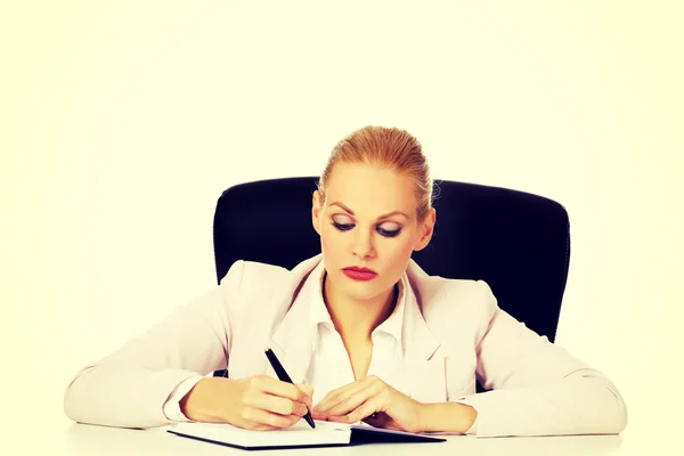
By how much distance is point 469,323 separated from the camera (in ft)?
9.72

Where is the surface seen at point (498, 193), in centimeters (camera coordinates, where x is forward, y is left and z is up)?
(333, -49, 11)

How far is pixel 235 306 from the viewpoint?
9.68ft

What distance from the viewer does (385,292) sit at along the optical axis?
2.93 metres

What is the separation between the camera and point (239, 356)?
2.93 meters

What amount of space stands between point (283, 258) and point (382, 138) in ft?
2.12

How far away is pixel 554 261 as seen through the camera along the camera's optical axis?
3.26m

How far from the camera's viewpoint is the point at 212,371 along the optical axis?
3045 millimetres

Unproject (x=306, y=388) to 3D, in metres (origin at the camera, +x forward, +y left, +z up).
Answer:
(2.28, 0.08, -0.34)

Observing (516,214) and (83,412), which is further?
(516,214)

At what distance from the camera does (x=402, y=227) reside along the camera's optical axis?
273 cm

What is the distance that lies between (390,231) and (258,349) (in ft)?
1.71

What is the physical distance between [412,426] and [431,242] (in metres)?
0.98

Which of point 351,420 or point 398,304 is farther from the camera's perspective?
point 398,304

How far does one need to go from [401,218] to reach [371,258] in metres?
0.15

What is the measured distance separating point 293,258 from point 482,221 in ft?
1.96

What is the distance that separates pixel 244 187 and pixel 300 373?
0.72m

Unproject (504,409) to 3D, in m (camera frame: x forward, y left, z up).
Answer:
(2.50, -0.38, -0.43)

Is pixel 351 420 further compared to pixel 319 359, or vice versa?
pixel 319 359

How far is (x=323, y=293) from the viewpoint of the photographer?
295cm

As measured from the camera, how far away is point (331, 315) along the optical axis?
9.65 feet
